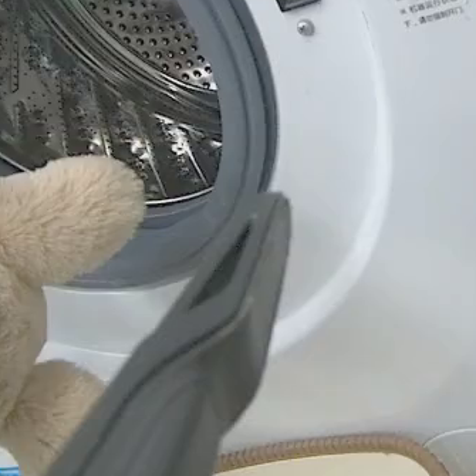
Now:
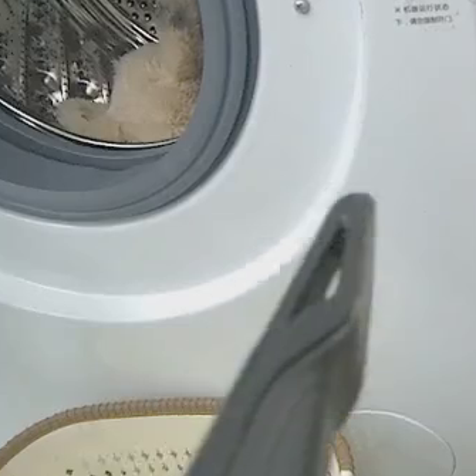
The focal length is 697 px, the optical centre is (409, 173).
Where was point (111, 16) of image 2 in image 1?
[143, 71]
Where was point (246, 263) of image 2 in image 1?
[311, 298]
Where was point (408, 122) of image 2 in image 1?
[439, 128]
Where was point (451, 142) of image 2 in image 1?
out of view
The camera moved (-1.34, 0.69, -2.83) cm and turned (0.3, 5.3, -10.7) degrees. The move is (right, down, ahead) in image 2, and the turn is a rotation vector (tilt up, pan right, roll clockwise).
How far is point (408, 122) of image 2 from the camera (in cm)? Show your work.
Match in image 1: (439, 128)
Lens distortion: small
Corrected for the turn = (439, 128) rotated by (-0.3, -5.3, 10.7) degrees = (382, 132)
Disparity in x = 382 - 408 = -26 px
Pixels from centre = 382 - 409 = -27 px
Depth = (focal length × move right - pixels from centre × move ahead) / disparity = (697 × (-1.34) - (-27) × (-2.83)) / (-26) = (-933.98 - 76.41) / (-26) = -1010.39 / (-26) = 38.9 cm
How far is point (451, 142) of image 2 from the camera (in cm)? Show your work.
Match in image 1: out of view, so can't triangulate
Depth ≈ 39.3 cm
